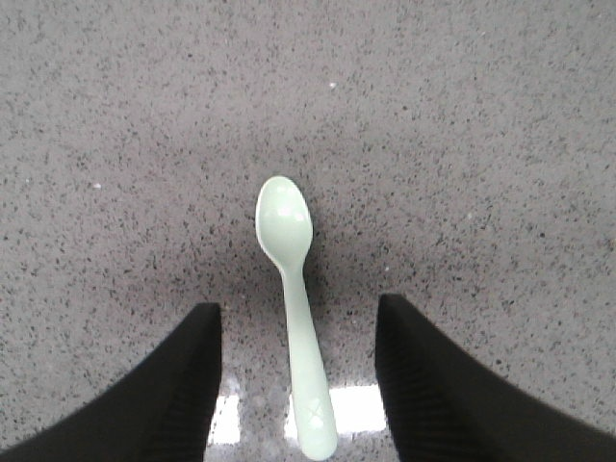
Of pixel (500, 408) and pixel (587, 57), which one is farther from the camera?
A: pixel (587, 57)
B: pixel (500, 408)
A
How far is pixel (560, 116) from me, looking through this camera?
A: 7 inches
B: 23 inches
C: 12 inches
C
Compare the depth of pixel (203, 372) and pixel (77, 102); which is closer to the camera?
A: pixel (203, 372)
B: pixel (77, 102)
A
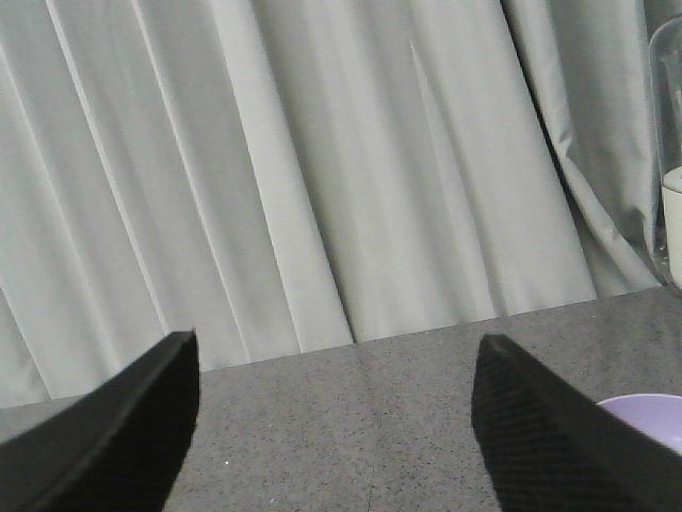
Of pixel (520, 417) and pixel (281, 337), which one is farther from the camera?
A: pixel (281, 337)
B: pixel (520, 417)
A
How far is pixel (331, 132) from me, looking through this camera?
A: 32 inches
B: 49 inches
C: 20 inches
D: 76 inches
A
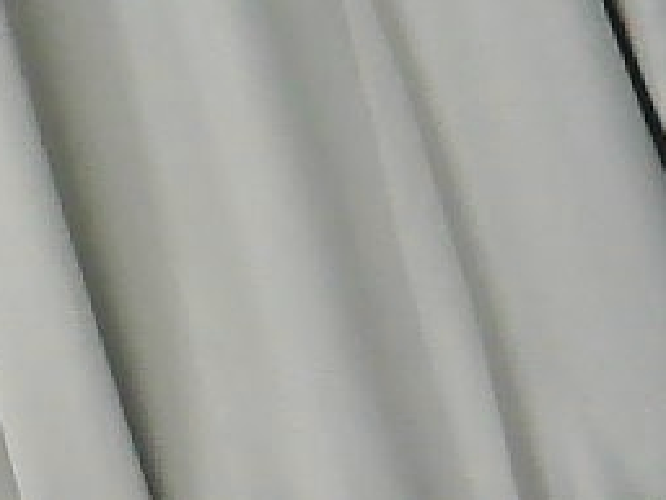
How far is pixel (353, 221) from me, looking through this camera?
A: 16 inches
B: 32 inches
C: 129 inches
D: 64 inches
B
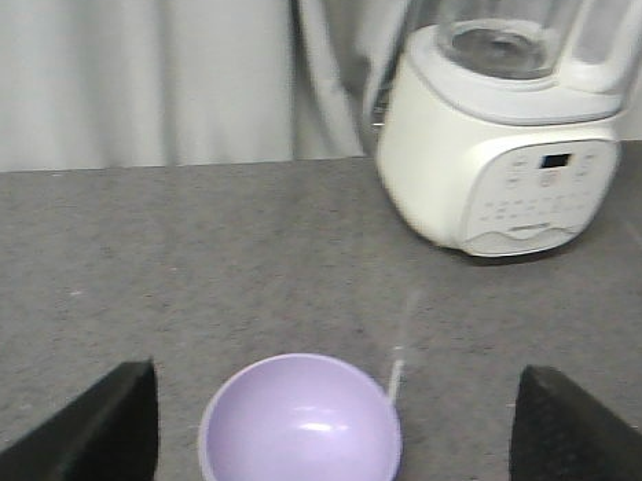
How far is pixel (373, 25) from me, looking through this camera?
A: 15 inches
B: 29 inches
C: 58 inches
B
